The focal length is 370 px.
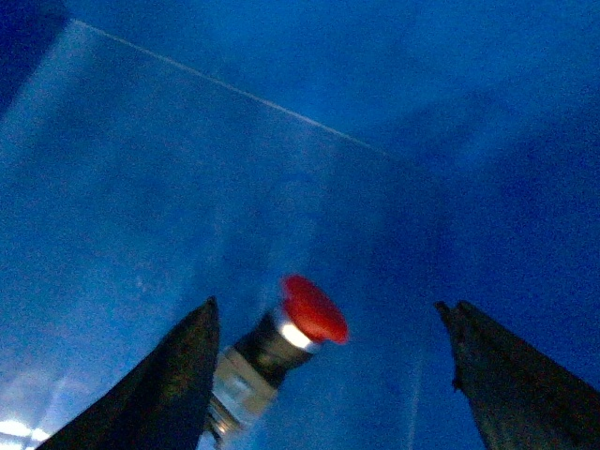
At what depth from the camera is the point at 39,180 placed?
0.21 meters

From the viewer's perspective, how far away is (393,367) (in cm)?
22.9

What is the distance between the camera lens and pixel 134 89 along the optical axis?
24.3 cm

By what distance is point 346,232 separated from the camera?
0.840ft

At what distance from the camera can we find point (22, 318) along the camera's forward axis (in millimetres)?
183

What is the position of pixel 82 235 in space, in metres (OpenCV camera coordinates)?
(-0.120, 0.003, 0.204)

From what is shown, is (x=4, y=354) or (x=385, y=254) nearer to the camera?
(x=4, y=354)

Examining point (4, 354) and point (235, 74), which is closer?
point (4, 354)

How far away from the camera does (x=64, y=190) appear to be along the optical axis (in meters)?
0.21

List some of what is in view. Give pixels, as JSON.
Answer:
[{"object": "button", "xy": [280, 341]}]

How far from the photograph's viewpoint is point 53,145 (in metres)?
0.21

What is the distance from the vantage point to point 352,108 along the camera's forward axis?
254 millimetres

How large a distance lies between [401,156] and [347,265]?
9.9 cm

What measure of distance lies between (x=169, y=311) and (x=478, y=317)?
16.4cm

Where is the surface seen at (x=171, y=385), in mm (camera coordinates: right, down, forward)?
(-26, 31, 73)

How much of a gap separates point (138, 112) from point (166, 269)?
105 millimetres

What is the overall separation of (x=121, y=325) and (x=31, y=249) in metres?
0.06
